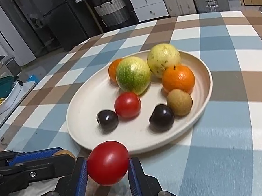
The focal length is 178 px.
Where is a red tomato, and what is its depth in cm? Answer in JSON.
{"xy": [108, 162], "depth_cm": 12.3}
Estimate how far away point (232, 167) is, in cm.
12.9
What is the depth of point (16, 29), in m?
2.77
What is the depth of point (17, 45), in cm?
311.6
